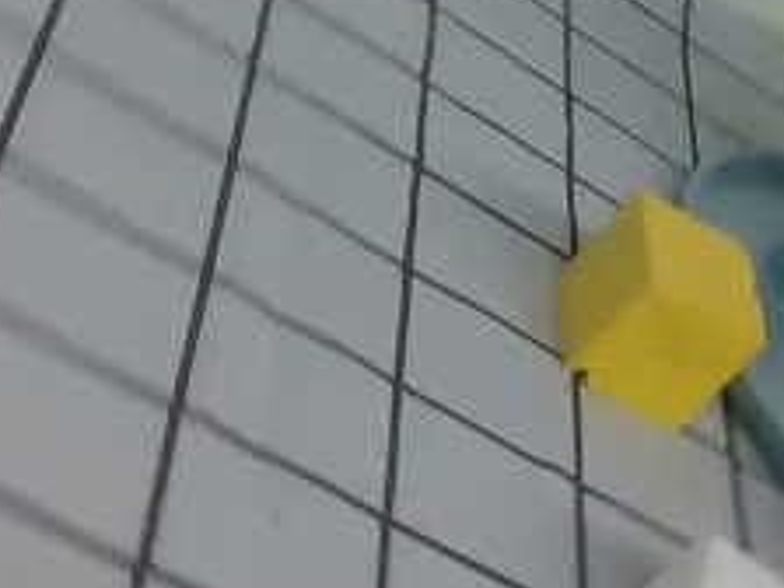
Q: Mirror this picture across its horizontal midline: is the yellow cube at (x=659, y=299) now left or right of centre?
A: Right.
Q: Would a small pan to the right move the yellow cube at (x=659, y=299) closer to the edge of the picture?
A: No.
